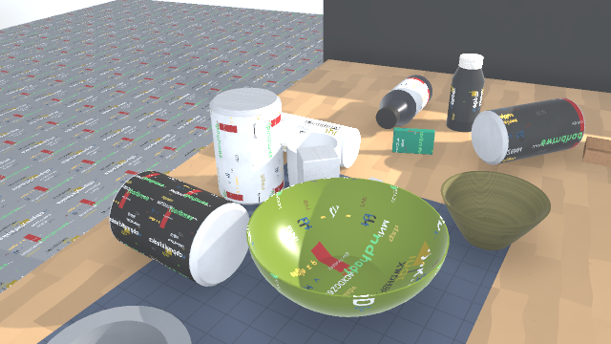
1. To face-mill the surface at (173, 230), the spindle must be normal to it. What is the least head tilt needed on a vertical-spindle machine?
about 52°
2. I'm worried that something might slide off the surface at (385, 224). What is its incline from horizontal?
about 50°
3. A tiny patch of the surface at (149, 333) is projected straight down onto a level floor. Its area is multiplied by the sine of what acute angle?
about 0°
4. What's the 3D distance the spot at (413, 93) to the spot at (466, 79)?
about 7.5 cm
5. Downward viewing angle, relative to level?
about 29°
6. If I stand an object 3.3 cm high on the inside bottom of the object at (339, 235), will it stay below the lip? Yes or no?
yes
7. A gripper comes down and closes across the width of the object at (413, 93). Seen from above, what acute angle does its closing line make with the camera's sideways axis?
about 30°
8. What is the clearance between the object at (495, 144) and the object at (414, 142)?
about 4.5 cm
